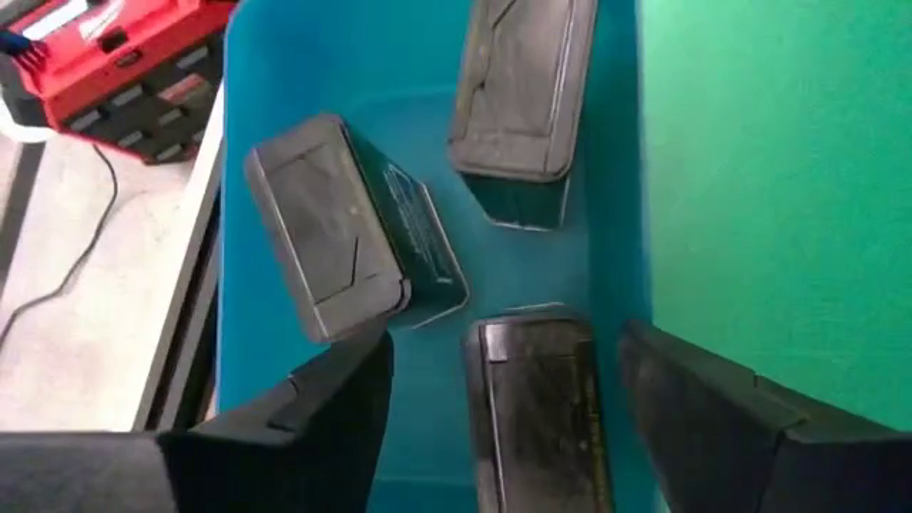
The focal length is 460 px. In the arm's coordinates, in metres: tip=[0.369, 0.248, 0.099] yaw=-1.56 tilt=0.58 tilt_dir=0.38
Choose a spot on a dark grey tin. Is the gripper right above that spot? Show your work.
Dark grey tin: pixel (535, 406)
Where the gripper would land: (503, 341)
Gap right in the picture ≈ 0.007 m
Gap up in the picture ≈ -0.015 m
Picture right, in the arm's axes = (cos(yaw), sin(yaw)) = (cos(-1.56), sin(-1.56)) = (0.011, -1.000)
Picture up, in the arm's axes = (-sin(yaw), cos(yaw)) = (1.000, 0.011)
Move = gap right · picture right + gap up · picture up = 0.007 · (0.011, -1.000) + (-0.015) · (1.000, 0.011) = (-0.015, -0.007) m
New position = tip + move = (0.369, 0.248) + (-0.015, -0.007) = (0.354, 0.241) m
Distance to move = √((-0.015)² + (-0.007)²) = 0.017 m
Lined up (within 0.02 m)? 0.017 < 0.02, so yes
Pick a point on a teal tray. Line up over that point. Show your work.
Teal tray: pixel (245, 271)
Where the gripper would land: (503, 341)
Gap right in the picture ≈ -0.085 m
Gap up in the picture ≈ 0.023 m
Picture right, in the arm's axes = (cos(yaw), sin(yaw)) = (cos(-1.56), sin(-1.56)) = (0.011, -1.000)
Picture up, in the arm's axes = (-sin(yaw), cos(yaw)) = (1.000, 0.011)
Move = gap right · picture right + gap up · picture up = -0.085 · (0.011, -1.000) + 0.023 · (1.000, 0.011) = (0.022, 0.085) m
New position = tip + move = (0.369, 0.248) + (0.022, 0.085) = (0.391, 0.333) m
Distance to move = √(0.022² + 0.085²) = 0.088 m
Lined up before the move (within 0.02 m)? 0.088 ≥ 0.02, so no
